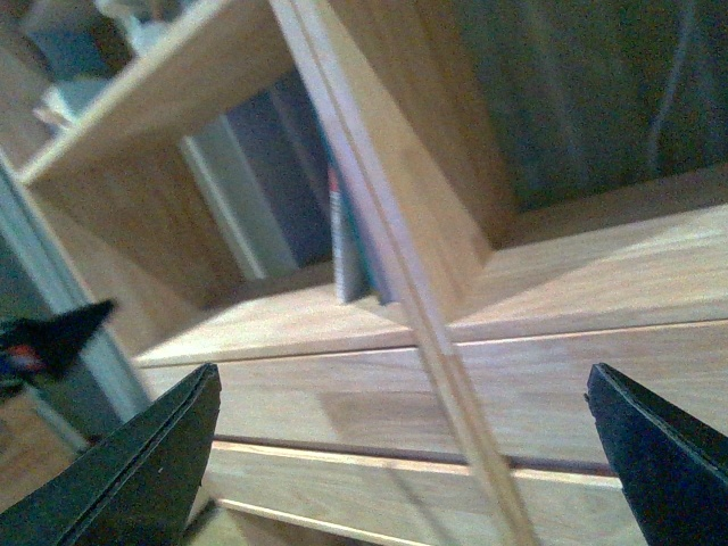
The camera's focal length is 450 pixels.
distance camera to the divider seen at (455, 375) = 16.4 in.
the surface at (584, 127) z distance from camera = 24.1 in.
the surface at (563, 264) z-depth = 16.5 in.
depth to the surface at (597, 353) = 13.2 in.
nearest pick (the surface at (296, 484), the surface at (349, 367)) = The surface at (349, 367).
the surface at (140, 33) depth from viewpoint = 21.1 in.
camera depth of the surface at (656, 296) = 12.2 in.
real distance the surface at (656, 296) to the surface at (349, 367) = 11.5 in.
